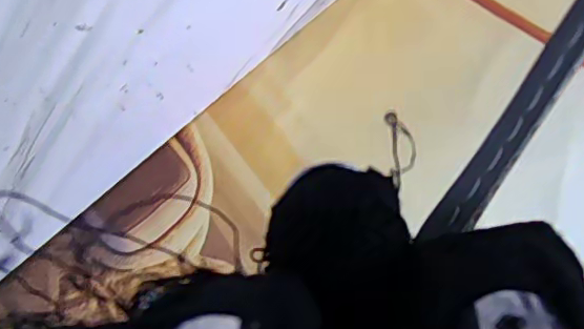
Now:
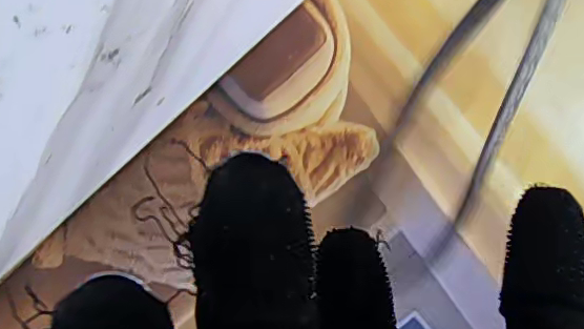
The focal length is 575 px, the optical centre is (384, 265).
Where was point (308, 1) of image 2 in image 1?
[173, 140]
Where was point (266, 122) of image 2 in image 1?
[128, 255]
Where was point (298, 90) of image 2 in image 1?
[161, 225]
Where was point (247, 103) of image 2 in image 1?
[109, 237]
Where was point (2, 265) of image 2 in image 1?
out of view
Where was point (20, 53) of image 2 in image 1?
out of view
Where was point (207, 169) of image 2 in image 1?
[66, 302]
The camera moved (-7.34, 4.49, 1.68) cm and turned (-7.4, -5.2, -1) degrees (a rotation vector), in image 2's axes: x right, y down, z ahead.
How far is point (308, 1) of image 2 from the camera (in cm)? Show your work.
In image 1: (173, 140)
Lens distortion: small
With the camera's turn undone = (173, 140) rotated by (7.4, 5.2, 1) degrees = (227, 61)
Disparity in x = 227 − 308 = -81 px
Pixels from centre = 227 − 384 = -157 px
Depth = (focal length × move right − pixels from centre × move ahead) / disparity = (575 × (-7.34) − (-157) × 1.68) / (-81) = (-4220.5 − (-263.76)) / (-81) = -3956.74 / (-81) = 48.8 cm
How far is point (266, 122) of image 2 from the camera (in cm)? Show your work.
In image 1: (128, 255)
Lens distortion: small
With the camera's turn undone = (128, 255) rotated by (7.4, 5.2, 1) degrees = (187, 178)
Disparity in x = 187 − 266 = -79 px
Pixels from centre = 187 − 384 = -197 px
Depth = (focal length × move right − pixels from centre × move ahead) / disparity = (575 × (-7.34) − (-197) × 1.68) / (-79) = (-4220.5 − (-330.96)) / (-79) = -3889.54 / (-79) = 49.2 cm
